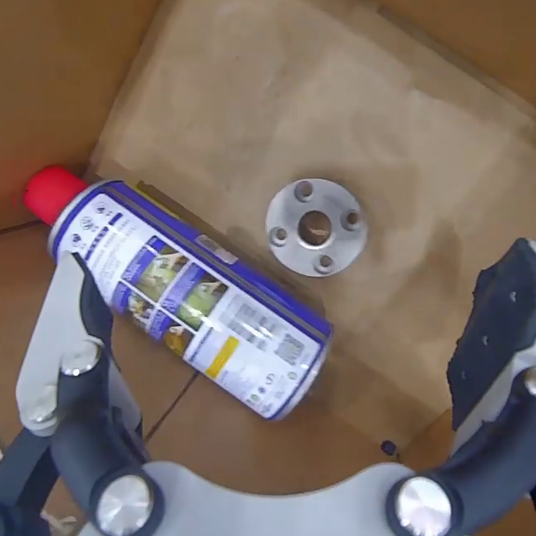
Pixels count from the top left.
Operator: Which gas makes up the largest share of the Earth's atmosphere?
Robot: Nitrogen
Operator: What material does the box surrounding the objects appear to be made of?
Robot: The box appears to be made of cardboard.
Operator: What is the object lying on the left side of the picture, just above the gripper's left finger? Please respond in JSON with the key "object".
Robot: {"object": "spray can"}
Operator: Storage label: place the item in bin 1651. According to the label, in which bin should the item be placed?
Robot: The item should be placed in bin 1651.
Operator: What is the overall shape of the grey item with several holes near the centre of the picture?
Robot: It is a flat, circular disc with a hole in the middle.
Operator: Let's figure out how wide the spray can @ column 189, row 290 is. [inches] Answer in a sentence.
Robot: The width of the spray can @ column 189, row 290 is 2.4 inches.
